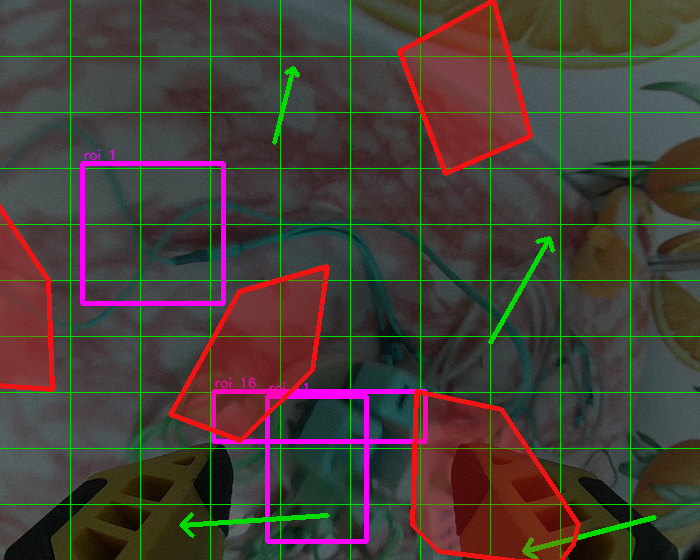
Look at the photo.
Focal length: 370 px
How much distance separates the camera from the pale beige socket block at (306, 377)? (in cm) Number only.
21.0
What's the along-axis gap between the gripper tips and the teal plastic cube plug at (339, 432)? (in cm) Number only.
5.6
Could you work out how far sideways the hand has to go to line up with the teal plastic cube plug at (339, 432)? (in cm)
right: 0.7
